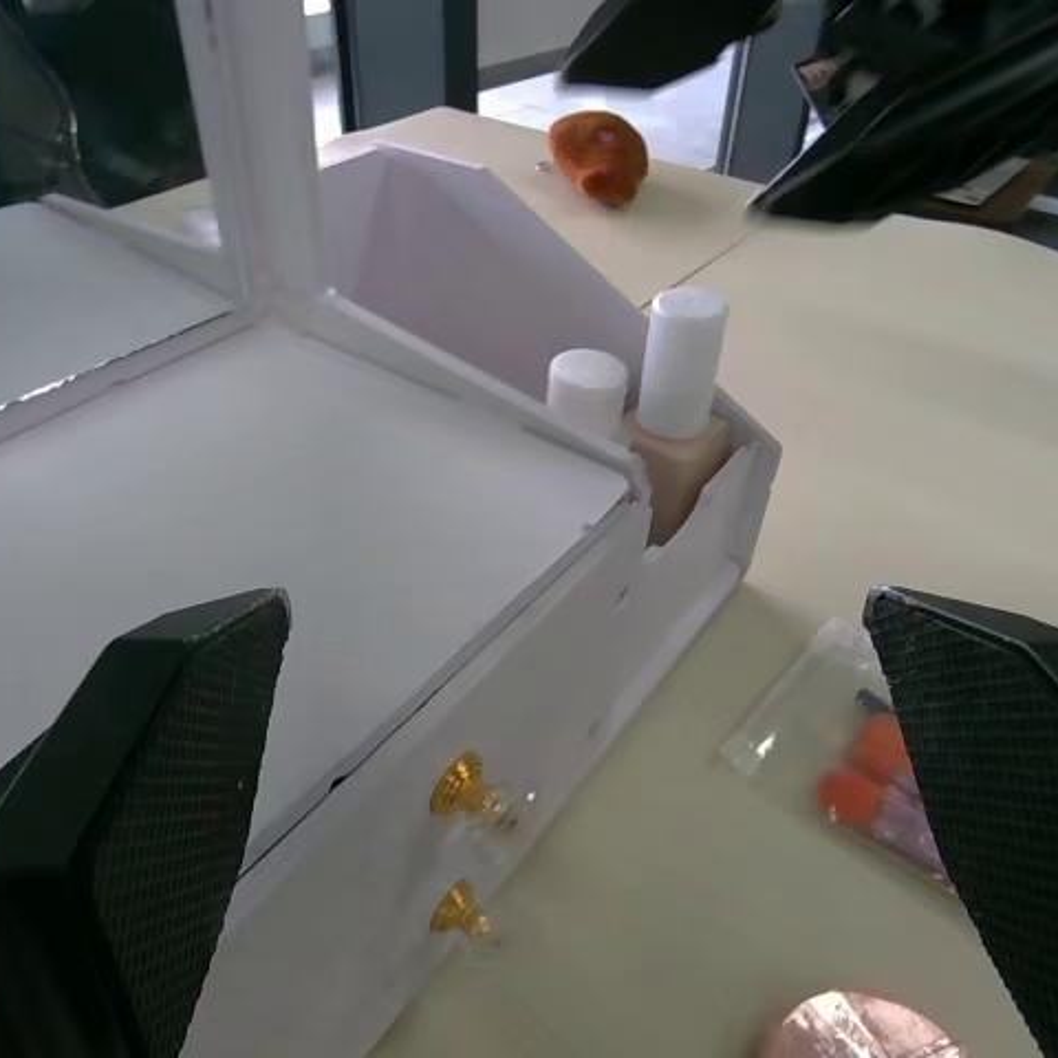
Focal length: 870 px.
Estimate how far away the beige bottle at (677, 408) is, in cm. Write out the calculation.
Real span ≈ 7.8 cm
Opposite edges: (675, 289), (679, 527)
Span in the image = √((679 - 675)² + (527 - 289)²) = 238 px
Distance = focal length · real span / span in the image = 870 · 7.8 / 238 = 28.5 cm
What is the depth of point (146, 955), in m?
0.06
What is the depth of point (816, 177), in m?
0.17
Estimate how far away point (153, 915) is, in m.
0.06
